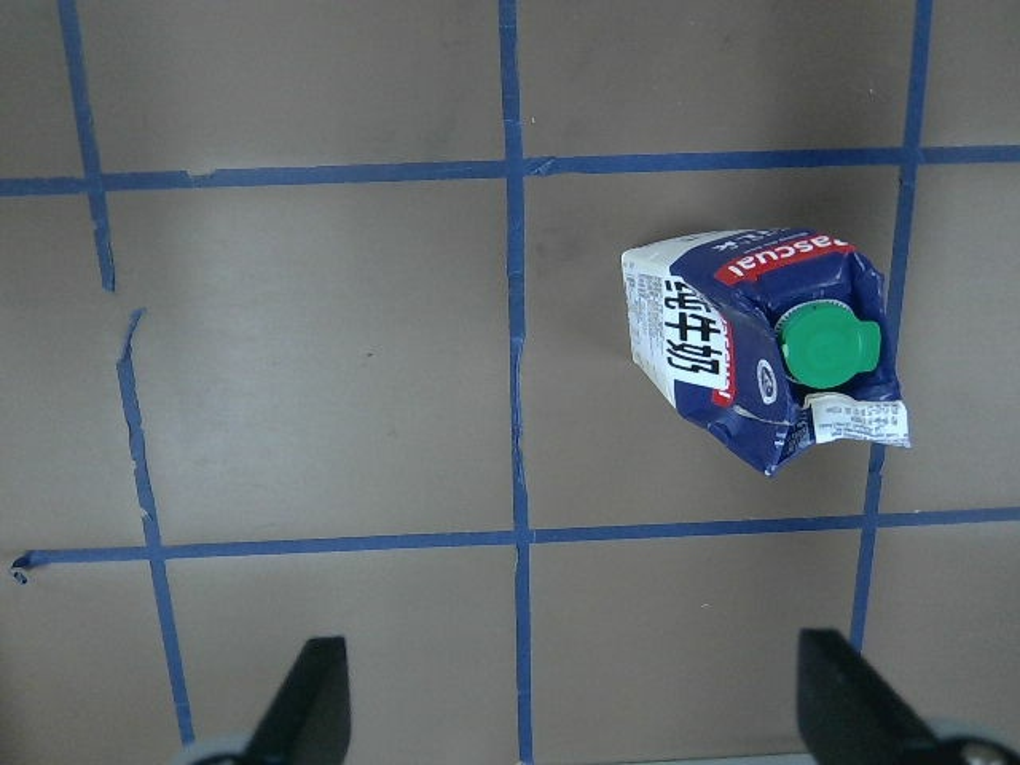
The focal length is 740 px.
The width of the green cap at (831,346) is 3.6 cm.
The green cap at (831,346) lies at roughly 27.5 cm from the camera.
